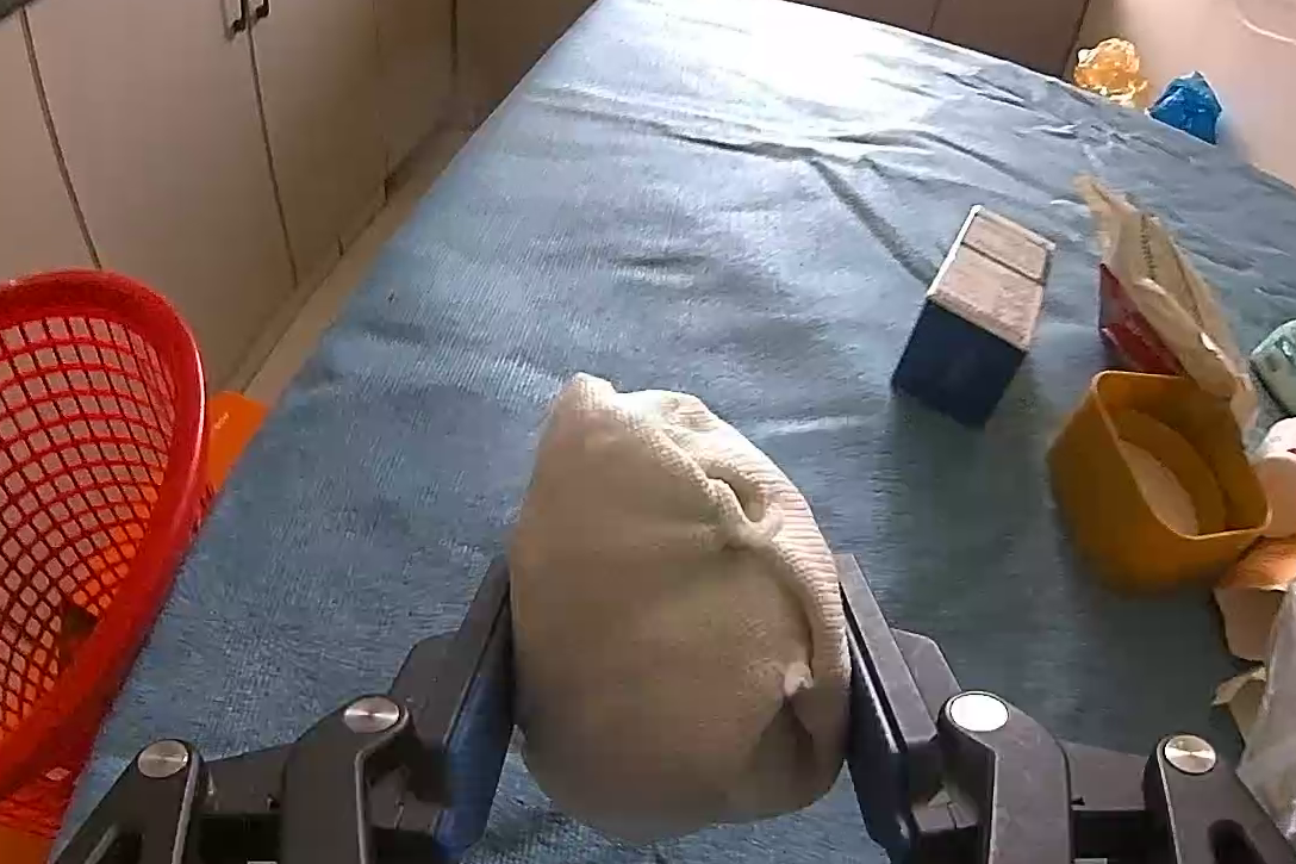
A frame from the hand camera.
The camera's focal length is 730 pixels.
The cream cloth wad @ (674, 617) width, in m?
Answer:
About 0.044 m across.
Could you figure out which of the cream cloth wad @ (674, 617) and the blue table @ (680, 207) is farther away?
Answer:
My answer is the blue table.
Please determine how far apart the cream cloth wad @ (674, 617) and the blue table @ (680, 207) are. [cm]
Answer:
Close to 21.3 cm.
